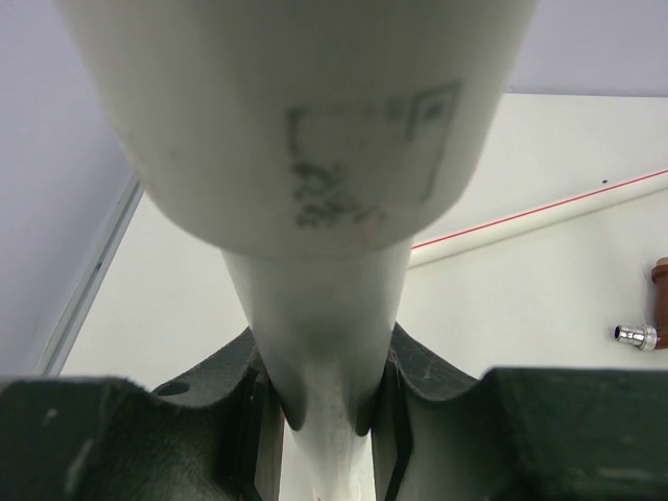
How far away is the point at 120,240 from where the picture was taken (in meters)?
0.485

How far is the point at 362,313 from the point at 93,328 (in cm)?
41.9

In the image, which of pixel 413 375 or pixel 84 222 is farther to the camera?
pixel 84 222

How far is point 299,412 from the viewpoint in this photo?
9.7 centimetres

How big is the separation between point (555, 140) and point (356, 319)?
0.559 meters

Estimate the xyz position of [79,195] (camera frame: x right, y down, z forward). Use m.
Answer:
(-0.305, -0.068, 0.485)

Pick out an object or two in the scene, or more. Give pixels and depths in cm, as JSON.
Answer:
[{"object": "white pipe", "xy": [324, 313], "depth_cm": 6.5}]

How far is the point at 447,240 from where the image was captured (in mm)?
445

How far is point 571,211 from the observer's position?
0.463m

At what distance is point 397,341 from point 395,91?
0.232 feet

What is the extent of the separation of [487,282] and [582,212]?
6.05 inches

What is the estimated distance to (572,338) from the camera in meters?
0.381

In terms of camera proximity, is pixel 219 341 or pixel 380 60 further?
pixel 219 341

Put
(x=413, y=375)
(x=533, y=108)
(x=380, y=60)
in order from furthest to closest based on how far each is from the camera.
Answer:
(x=533, y=108) → (x=413, y=375) → (x=380, y=60)

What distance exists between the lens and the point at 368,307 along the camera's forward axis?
0.068 metres

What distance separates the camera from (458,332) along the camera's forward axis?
38.8cm

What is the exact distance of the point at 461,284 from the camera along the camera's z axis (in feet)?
1.365

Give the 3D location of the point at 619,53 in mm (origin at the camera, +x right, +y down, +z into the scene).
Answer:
(389, -273, 555)
